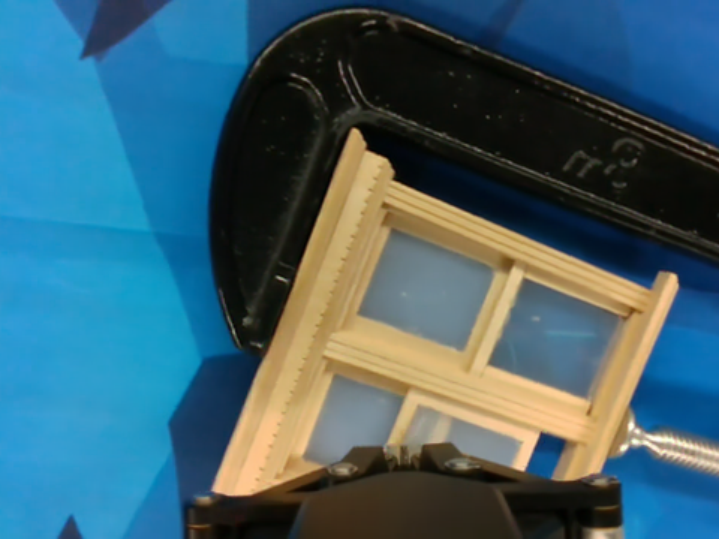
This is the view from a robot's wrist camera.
Report the depth value at point (686,107). Tell me briefly. -> Roughly 277 mm.
How much is the distance from point (342,348) to point (415,119)? Tell me briefly. -> They're about 94 mm apart.
What distance separates point (60,264) from point (510,201)? Tell me briefly. -> The distance is about 179 mm.
Tell me the distance from the camera to point (60,264). Tell me briefly. -> Point (60,264) sits about 270 mm away.
the depth at point (198,39)? Tell me briefly. -> 262 mm, roughly.
Is point (342,348) more than 100 mm from where the picture was taken? Write 1 for yes and 0 for no. -> 1
Give me the direct distance from point (198,39) to point (522,249). Tell me briefly. -> They're about 148 mm apart.
100 mm: is point (415,119) farther than that from the camera? Write 1 for yes and 0 for no. -> 1
